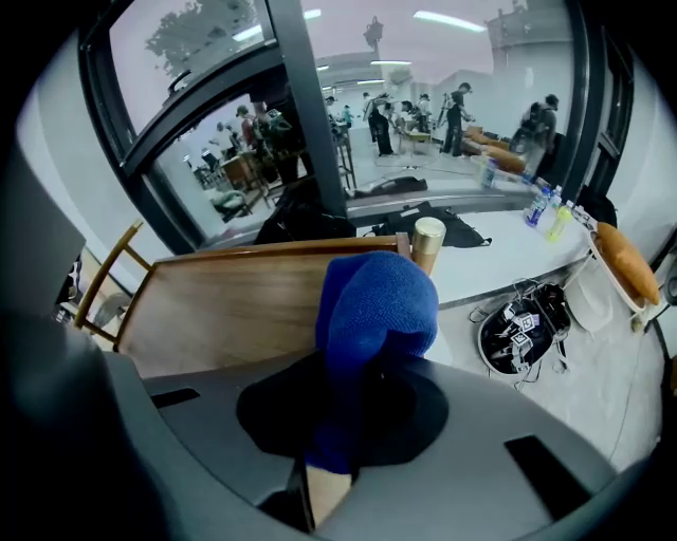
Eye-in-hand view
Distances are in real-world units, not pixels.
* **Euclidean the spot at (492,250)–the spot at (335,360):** 69.9 centimeters
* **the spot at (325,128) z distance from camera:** 35.9 centimeters
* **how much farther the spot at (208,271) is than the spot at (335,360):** 13.6 centimeters
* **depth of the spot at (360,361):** 7.8 centimeters
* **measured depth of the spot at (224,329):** 15.0 centimeters
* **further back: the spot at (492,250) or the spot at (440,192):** The spot at (440,192)
